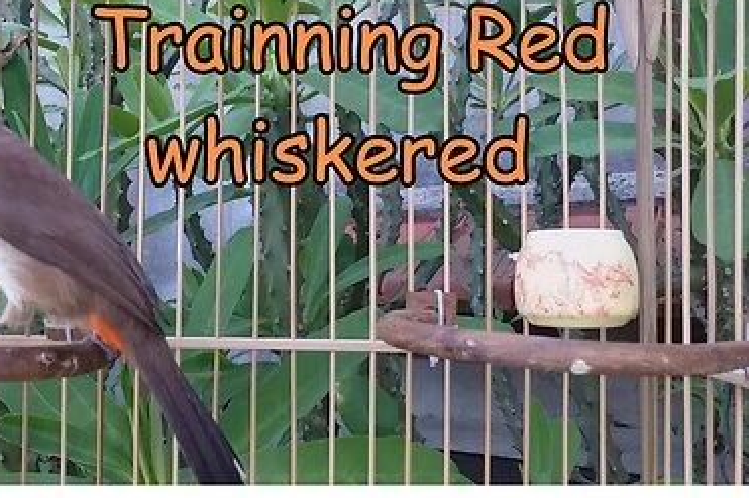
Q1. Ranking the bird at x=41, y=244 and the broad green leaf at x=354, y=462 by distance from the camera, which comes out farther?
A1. the broad green leaf

